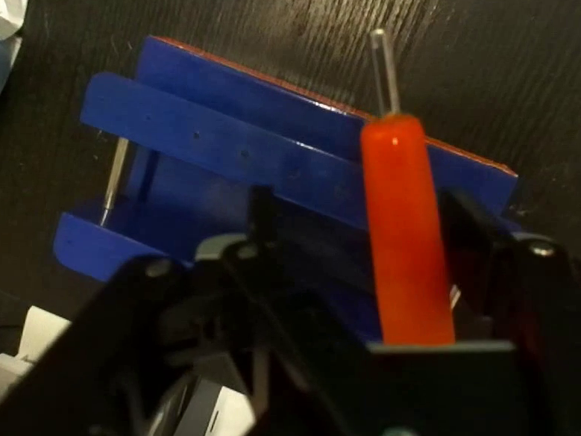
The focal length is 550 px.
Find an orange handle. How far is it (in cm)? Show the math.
Location: (411, 278)
Endpoints: (370, 234), (438, 227)
Size in the image = √((438 − 370)² + (234 − 227)²) = 68 px
Physical size ≈ 1.9 cm
Depth = focal length × physical size / size in the image = 550 × 1.9 / 68 = 15.4 cm
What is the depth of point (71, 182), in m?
0.330
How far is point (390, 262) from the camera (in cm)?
15.5
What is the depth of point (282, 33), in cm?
28.0
